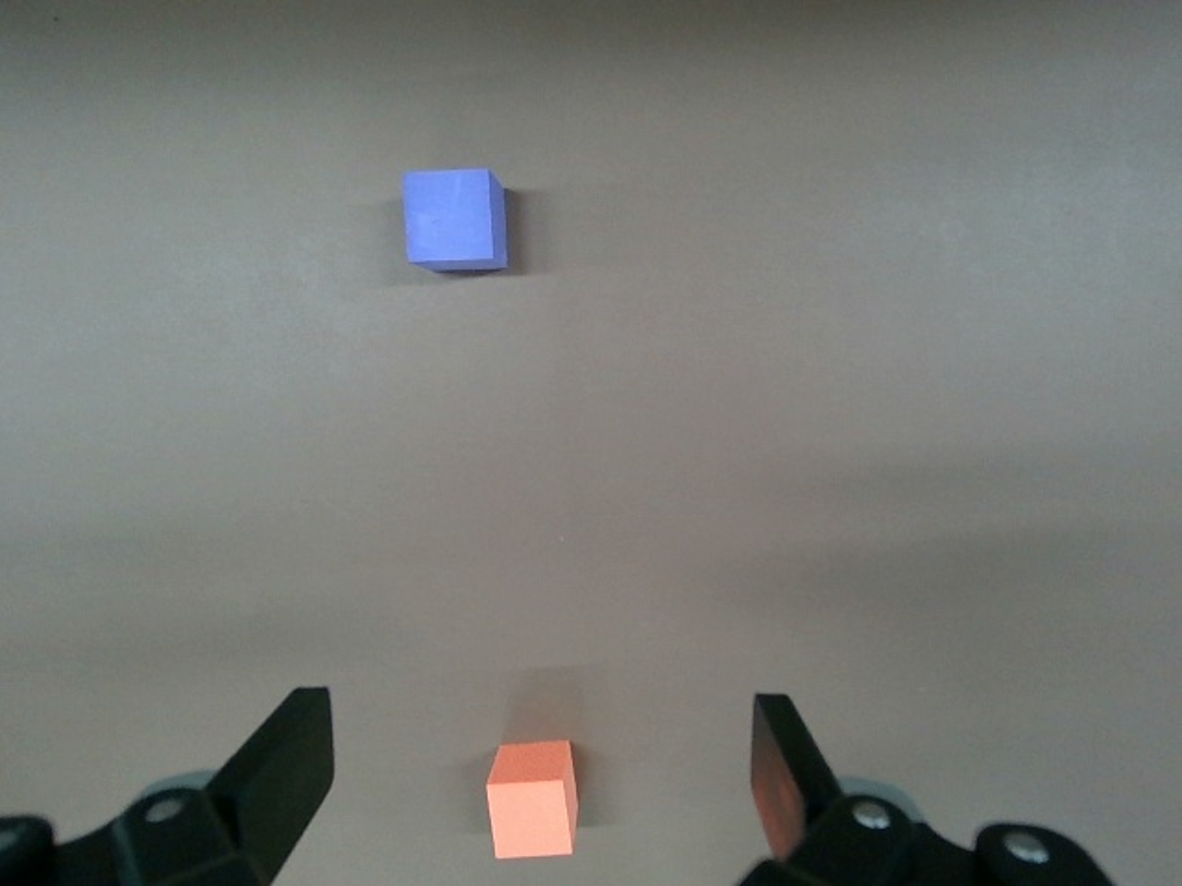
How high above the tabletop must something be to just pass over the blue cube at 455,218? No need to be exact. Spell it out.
six centimetres
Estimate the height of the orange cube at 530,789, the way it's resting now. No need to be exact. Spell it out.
six centimetres
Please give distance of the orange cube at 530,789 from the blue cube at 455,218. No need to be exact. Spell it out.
forty-two centimetres
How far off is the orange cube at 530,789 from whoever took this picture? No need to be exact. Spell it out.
fifty-four centimetres
